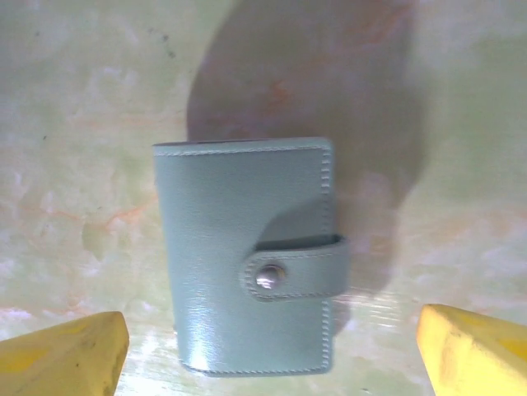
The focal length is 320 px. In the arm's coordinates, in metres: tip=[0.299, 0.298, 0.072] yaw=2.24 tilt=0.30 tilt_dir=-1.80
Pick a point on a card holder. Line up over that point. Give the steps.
Card holder: at (257, 253)
Spot straight below the gripper: (287, 276)
Gap right in the picture: about -0.011 m
Gap up in the picture: about 0.009 m
Picture right, in the arm's axes = (cos(yaw), sin(yaw)) = (cos(2.24), sin(2.24)) = (-0.620, 0.784)
Picture up, in the arm's axes = (-sin(yaw), cos(yaw)) = (-0.784, -0.620)
Move = gap right * picture right + gap up * picture up = -0.011 * (-0.620, 0.784) + 0.009 * (-0.784, -0.620) = (0.000, -0.014) m
Target = tip + move = (0.299, 0.298) + (0.000, -0.014) = (0.299, 0.284) m
Length of the move = sqrt(0.000^2 + (-0.014)^2) = 0.014 m
Lined up to begin with (within 0.02 m)? 0.014 < 0.02, so yes
